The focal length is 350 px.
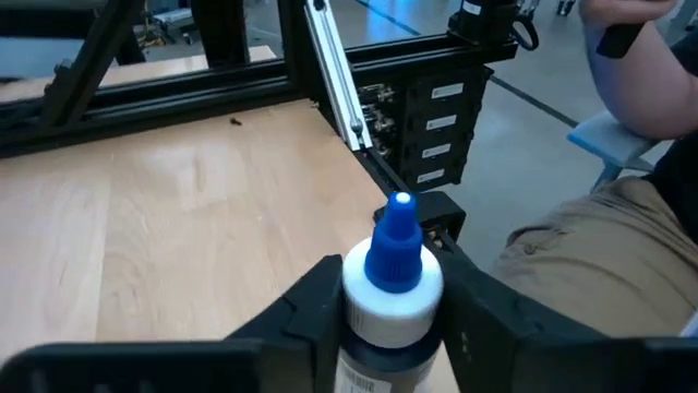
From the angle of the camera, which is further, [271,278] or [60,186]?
[60,186]

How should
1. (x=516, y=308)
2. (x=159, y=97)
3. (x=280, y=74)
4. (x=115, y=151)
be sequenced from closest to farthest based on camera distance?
(x=516, y=308), (x=115, y=151), (x=159, y=97), (x=280, y=74)

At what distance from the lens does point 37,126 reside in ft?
0.968

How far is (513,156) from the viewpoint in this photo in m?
1.728

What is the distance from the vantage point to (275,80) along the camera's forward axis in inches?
14.32

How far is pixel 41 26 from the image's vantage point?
18.39 inches

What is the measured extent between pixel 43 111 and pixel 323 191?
253mm

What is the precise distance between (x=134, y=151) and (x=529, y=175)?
165.4cm

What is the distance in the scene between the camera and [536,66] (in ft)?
8.408

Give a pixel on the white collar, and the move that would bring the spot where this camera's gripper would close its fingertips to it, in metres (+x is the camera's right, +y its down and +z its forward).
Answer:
(358, 297), offset (-0.009, 0.004, -0.024)

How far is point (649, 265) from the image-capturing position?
1.425 ft

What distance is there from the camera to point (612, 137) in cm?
53.3

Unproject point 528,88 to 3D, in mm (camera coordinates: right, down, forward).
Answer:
(1148, -724, 2283)

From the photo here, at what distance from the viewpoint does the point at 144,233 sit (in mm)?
230

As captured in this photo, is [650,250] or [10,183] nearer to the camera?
[10,183]

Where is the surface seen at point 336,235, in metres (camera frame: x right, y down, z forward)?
(-0.010, 0.022, 0.227)

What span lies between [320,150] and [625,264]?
0.420 metres

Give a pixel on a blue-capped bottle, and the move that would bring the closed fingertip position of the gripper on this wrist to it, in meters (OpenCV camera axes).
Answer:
[394,272], offset (0.000, -0.002, -0.028)

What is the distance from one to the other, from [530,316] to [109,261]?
23.4cm
